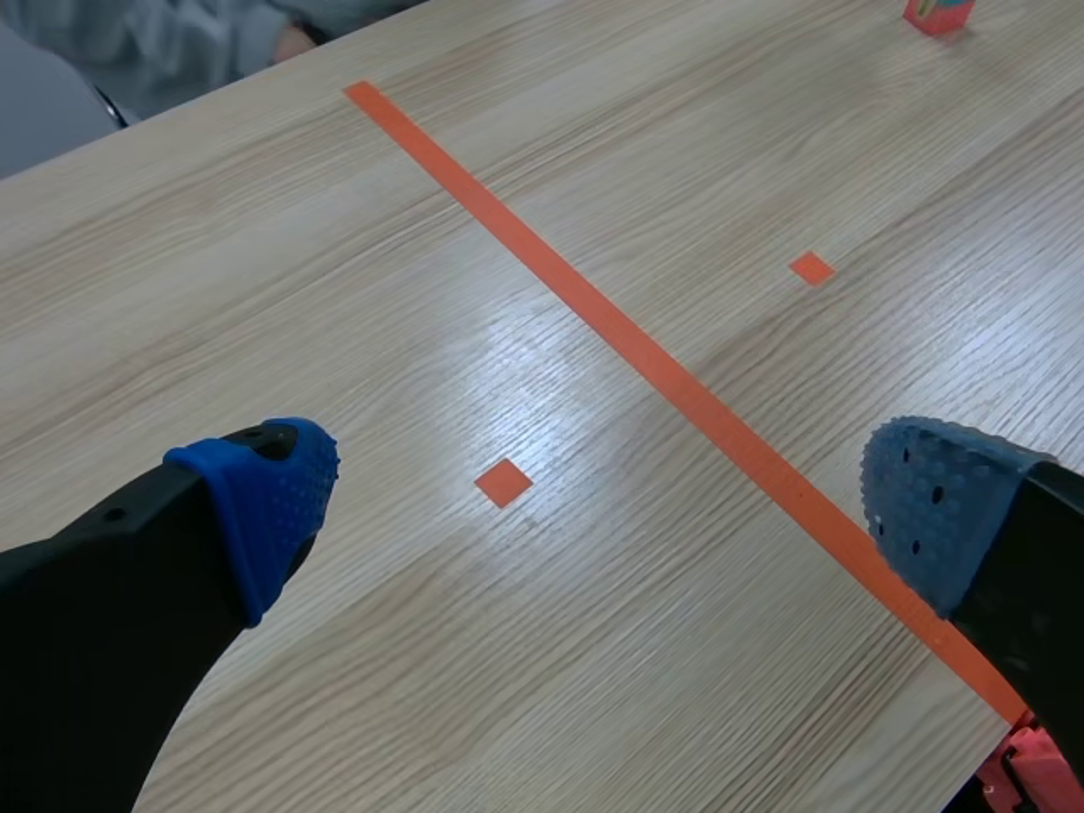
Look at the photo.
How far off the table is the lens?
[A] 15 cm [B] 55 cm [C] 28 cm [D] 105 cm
[C]
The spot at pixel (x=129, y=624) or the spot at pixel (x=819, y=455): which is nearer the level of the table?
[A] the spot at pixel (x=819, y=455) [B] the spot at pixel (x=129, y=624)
[A]
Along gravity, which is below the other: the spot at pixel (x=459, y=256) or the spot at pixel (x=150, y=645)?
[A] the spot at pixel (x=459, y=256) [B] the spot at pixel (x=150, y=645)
[A]
